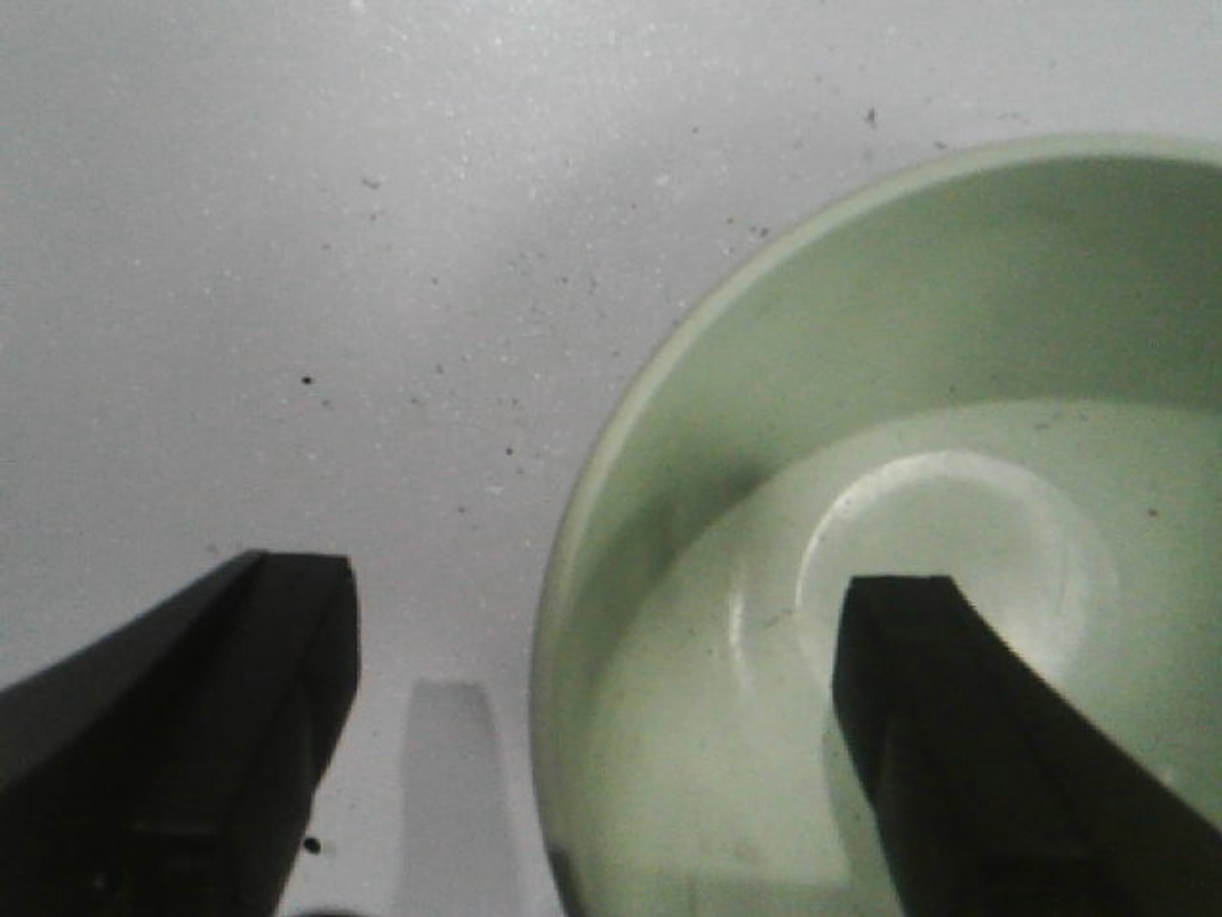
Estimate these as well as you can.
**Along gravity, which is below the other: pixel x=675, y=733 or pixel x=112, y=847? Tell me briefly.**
It's pixel x=675, y=733.

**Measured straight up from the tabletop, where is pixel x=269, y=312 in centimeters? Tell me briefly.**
It's 0.0 cm up.

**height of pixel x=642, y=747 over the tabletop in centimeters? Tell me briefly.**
Its height is 3.1 cm.

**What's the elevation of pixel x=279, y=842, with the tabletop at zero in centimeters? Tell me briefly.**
Its height is 9.0 cm.

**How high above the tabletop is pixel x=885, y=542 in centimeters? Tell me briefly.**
Its height is 0.0 cm.

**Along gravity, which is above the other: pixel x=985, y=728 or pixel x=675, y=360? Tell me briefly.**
Pixel x=985, y=728 is higher.

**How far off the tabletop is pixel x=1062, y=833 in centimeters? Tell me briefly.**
Its height is 9.8 cm.

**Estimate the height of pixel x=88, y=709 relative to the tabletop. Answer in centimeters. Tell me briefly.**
Its height is 9.9 cm.

